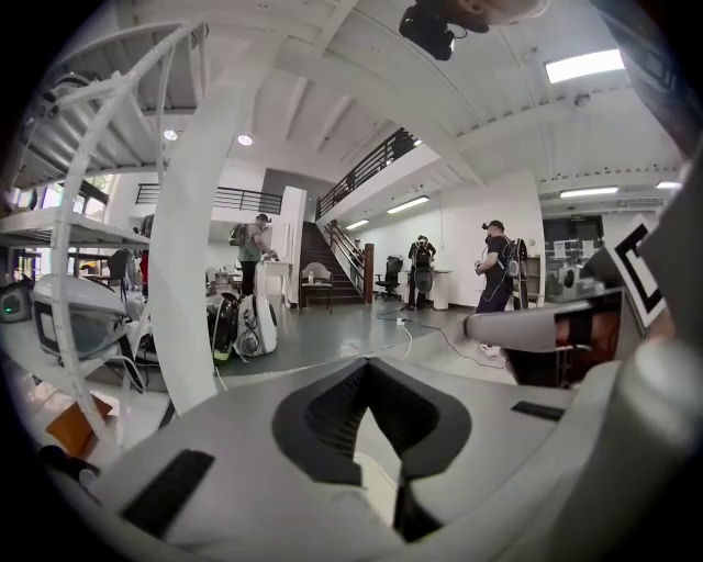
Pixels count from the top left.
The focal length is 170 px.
Query: I'd like the distance from the camera to the surface at x=319, y=153.
[a] 136 centimetres
[b] 542 centimetres
[c] 68 centimetres
[d] 271 centimetres
Result: b
Query: What's the z-distance of the surface at x=315, y=291 from the camera?
[a] 2176 centimetres
[b] 548 centimetres
[c] 1092 centimetres
[d] 275 centimetres
Result: d
Query: What depth does the camera see the surface at x=303, y=128 at?
[a] 589 centimetres
[b] 416 centimetres
Result: b
Query: Could you check which is nearer to the camera, the surface at x=419, y=171 or the surface at x=354, y=146?
[a] the surface at x=419, y=171
[b] the surface at x=354, y=146
Result: a
Query: Say the depth of the surface at x=331, y=232.
[a] 1293 centimetres
[b] 284 centimetres
[c] 471 centimetres
[d] 781 centimetres
Result: c
Query: Any idea how far the surface at x=282, y=139 is from the surface at x=331, y=232?
[a] 92 centimetres
[b] 247 centimetres
[c] 151 centimetres
[d] 406 centimetres
Result: d
Query: Tell me the distance from the viewpoint to the surface at x=282, y=139.
[a] 455 centimetres
[b] 751 centimetres
Result: a
